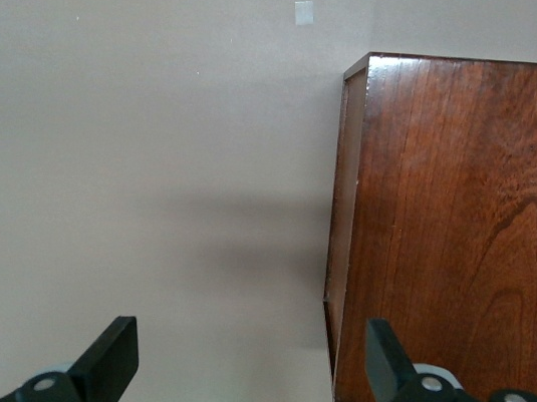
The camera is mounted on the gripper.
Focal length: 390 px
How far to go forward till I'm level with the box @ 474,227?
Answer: Close to 18.6 cm.
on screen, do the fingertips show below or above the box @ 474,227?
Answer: The fingertips appear below the box @ 474,227 in the picture.
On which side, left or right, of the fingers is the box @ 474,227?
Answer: From what I can see, right.
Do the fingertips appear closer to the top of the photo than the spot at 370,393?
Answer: Yes.
